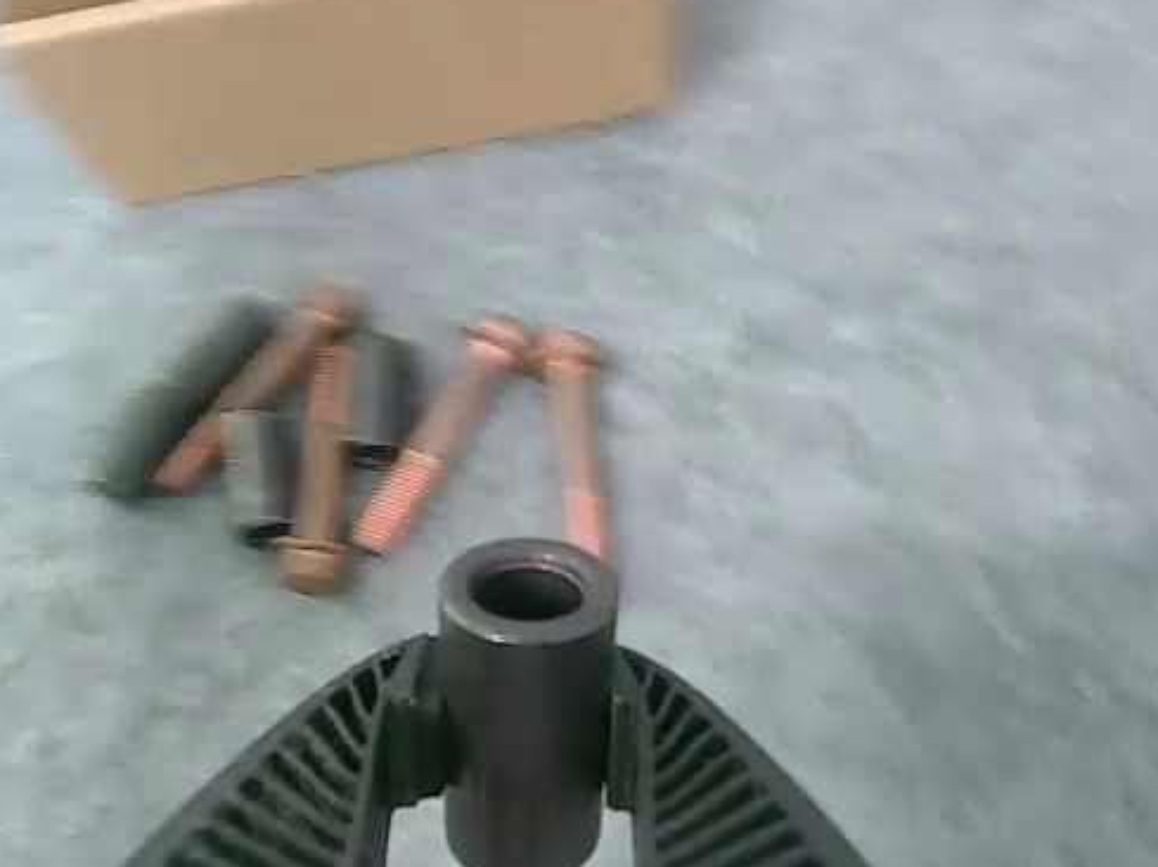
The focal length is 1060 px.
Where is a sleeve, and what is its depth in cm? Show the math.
Position in the image: (526, 643)
Edges: (438, 705), (608, 718)
Apparent size = √((608 − 438)² + (718 − 705)²) = 170 px
True size ≈ 1.9 cm
Depth = focal length × true size ÷ apparent size = 1060 × 1.9 ÷ 170 = 11.8 cm
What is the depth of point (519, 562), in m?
0.126
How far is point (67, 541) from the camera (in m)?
0.303
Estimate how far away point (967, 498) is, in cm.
27.3
